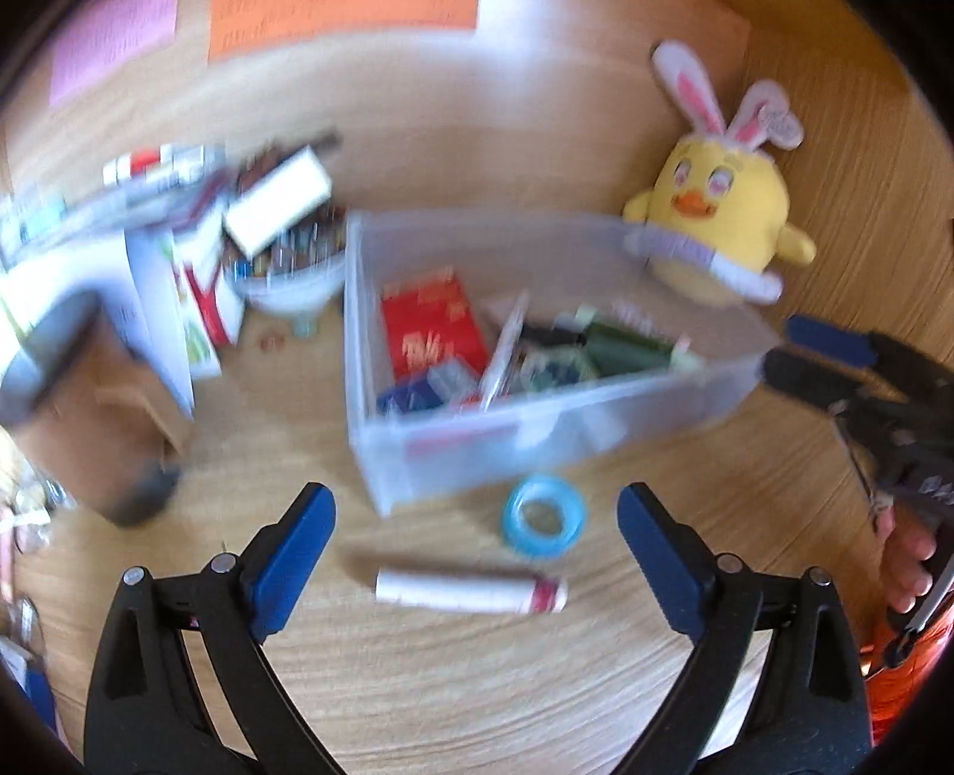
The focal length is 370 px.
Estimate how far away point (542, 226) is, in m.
0.243
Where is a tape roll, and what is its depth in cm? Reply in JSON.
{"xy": [548, 490], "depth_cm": 17.3}
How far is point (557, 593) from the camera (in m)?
0.139
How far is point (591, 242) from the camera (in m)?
0.265
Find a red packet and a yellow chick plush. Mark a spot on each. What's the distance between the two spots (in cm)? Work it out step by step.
Red packet: at (429, 318), depth ≈ 21.8 cm
Yellow chick plush: at (720, 195), depth ≈ 23.4 cm
Gap across the image ≈ 27.1 cm
Depth gap = 23.4 - 21.8 = 1.6 cm
Straight-line distance = sqrt(gap across the image^2 + depth gap^2) = sqrt(27.1^2 + 1.6^2) = 27.1 cm
